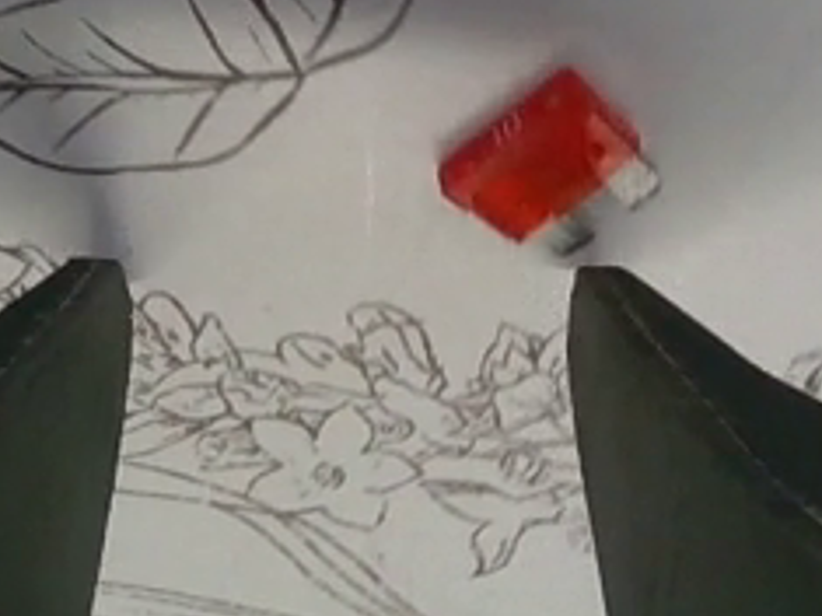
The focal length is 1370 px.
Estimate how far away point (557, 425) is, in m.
0.171
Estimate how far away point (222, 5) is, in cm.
13.7
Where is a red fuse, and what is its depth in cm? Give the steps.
Pixel: (554, 155)
Edge pixels: (487, 221), (624, 117)
Size in the image = √((624 - 487)² + (221 - 117)²) = 172 px
Actual size ≈ 1.9 cm
Distance from the camera = focal length × actual size / size in the image = 1370 × 1.9 / 172 = 15.1 cm
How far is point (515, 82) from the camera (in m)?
0.143
